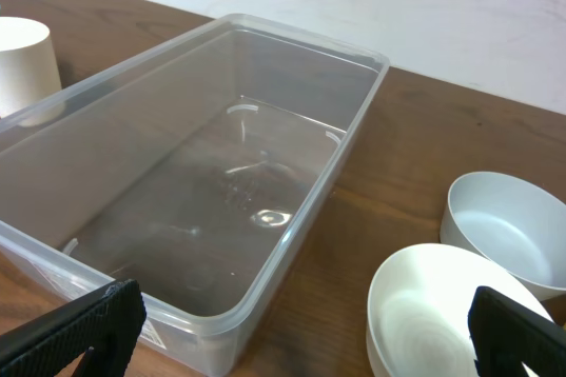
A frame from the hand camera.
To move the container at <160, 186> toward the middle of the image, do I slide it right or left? right
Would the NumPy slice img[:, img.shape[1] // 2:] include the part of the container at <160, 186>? no
